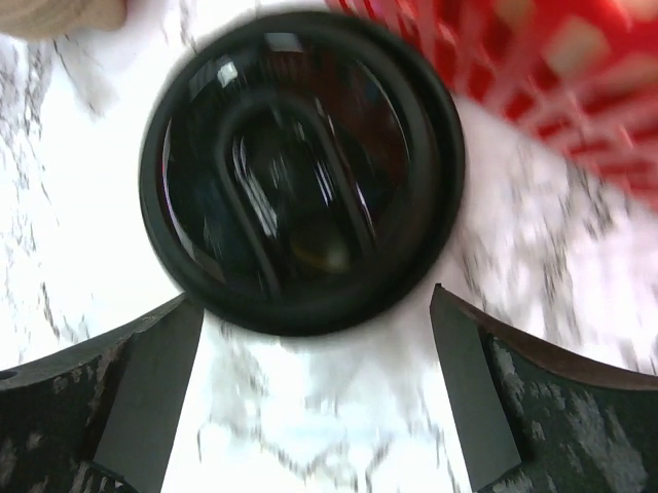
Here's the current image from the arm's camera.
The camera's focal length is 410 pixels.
(1) Distance of the lid at [303, 169] relative to pixel [106, 148] (mm)?
Solution: 168 millimeters
(2) i need the depth for pixel [328, 294]
Measure in mm.
Solution: 97 millimeters
(3) In terms of depth, which comes first from the camera: pixel [2, 296] or the lid at [303, 169]?
Solution: the lid at [303, 169]
(4) What's the depth to pixel [33, 447] (mm)?
Solution: 66 millimeters
(5) depth of pixel [106, 148]
Measure in mm.
Solution: 215 millimeters
(6) how about pixel [491, 350], is it farther than 230 millimeters from the camera
Yes or no?
Solution: no
